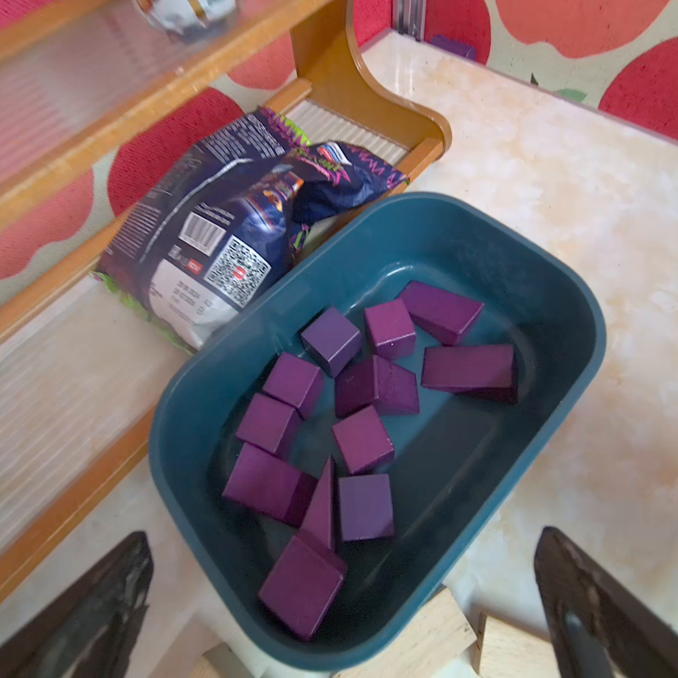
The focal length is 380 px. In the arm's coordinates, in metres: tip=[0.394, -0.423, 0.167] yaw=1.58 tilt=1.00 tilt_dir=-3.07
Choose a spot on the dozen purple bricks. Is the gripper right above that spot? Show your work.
Dozen purple bricks: pixel (363, 439)
Going straight down, the gripper lands at: (363, 559)
Error right in the picture ≈ 0.004 m
Error up in the picture ≈ 0.057 m
Picture right, in the arm's axes = (cos(yaw), sin(yaw)) = (cos(1.58), sin(1.58)) = (-0.009, 1.000)
Picture up, in the arm's axes = (-sin(yaw), cos(yaw)) = (-1.000, -0.009)
Move = error right × picture right + error up × picture up = 0.004 × (-0.009, 1.000) + 0.057 × (-1.000, -0.009) = (-0.057, 0.003) m
Goal = tip + move = (0.394, -0.423) + (-0.057, 0.003) = (0.337, -0.420) m
Distance to move = √((-0.057)² + 0.003²) = 0.057 m
Lined up (within 0.02 m)? 0.057 ≥ 0.02, so no
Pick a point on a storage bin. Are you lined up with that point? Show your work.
Storage bin: pixel (508, 258)
Going straight down, the gripper lands at: (363, 559)
Error right in the picture ≈ 0.103 m
Error up in the picture ≈ 0.158 m
Picture right, in the arm's axes = (cos(yaw), sin(yaw)) = (cos(1.58), sin(1.58)) = (-0.009, 1.000)
Picture up, in the arm's axes = (-sin(yaw), cos(yaw)) = (-1.000, -0.009)
Move = error right × picture right + error up × picture up = 0.103 × (-0.009, 1.000) + 0.158 × (-1.000, -0.009) = (-0.159, 0.102) m
Goal = tip + move = (0.394, -0.423) + (-0.159, 0.102) = (0.235, -0.321) m
Distance to move = √((-0.159)² + 0.102²) = 0.189 m
Lined up (within 0.02 m)? 0.189 ≥ 0.02, so no
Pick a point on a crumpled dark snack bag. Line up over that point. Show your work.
Crumpled dark snack bag: pixel (213, 235)
Going straight down, the gripper lands at: (363, 559)
Error right in the picture ≈ -0.085 m
Error up in the picture ≈ 0.168 m
Picture right, in the arm's axes = (cos(yaw), sin(yaw)) = (cos(1.58), sin(1.58)) = (-0.009, 1.000)
Picture up, in the arm's axes = (-sin(yaw), cos(yaw)) = (-1.000, -0.009)
Move = error right × picture right + error up × picture up = -0.085 × (-0.009, 1.000) + 0.168 × (-1.000, -0.009) = (-0.167, -0.087) m
Goal = tip + move = (0.394, -0.423) + (-0.167, -0.087) = (0.227, -0.510) m
Distance to move = √((-0.167)² + (-0.087)²) = 0.188 m
Lined up before the move (within 0.02 m)? 0.188 ≥ 0.02, so no
